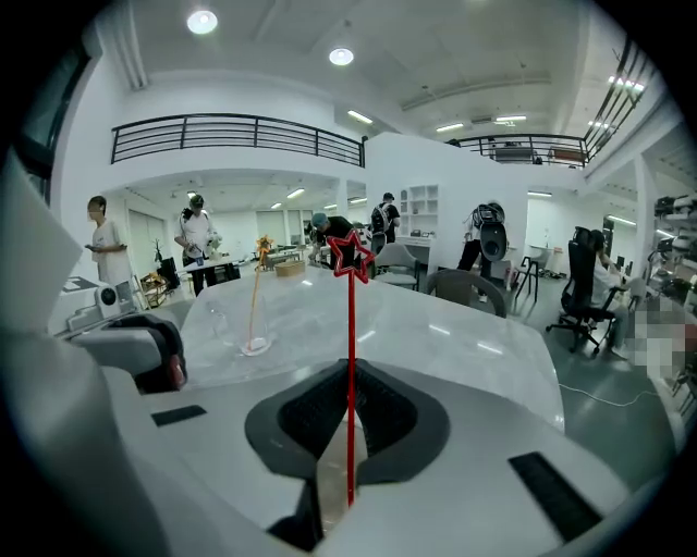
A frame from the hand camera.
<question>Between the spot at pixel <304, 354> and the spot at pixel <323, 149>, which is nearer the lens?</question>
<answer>The spot at pixel <304, 354>.</answer>
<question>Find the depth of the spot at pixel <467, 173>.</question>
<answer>8.1 feet.</answer>
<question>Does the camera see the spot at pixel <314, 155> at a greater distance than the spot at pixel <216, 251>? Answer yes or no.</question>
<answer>Yes.</answer>
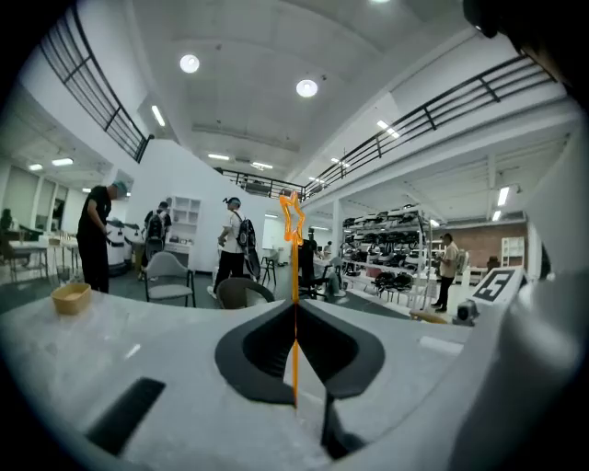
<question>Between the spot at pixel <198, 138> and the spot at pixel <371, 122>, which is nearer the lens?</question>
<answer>The spot at pixel <371, 122>.</answer>
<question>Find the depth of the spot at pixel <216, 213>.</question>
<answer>10.6 feet.</answer>
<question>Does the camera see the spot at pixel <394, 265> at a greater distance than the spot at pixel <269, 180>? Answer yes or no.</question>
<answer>No.</answer>
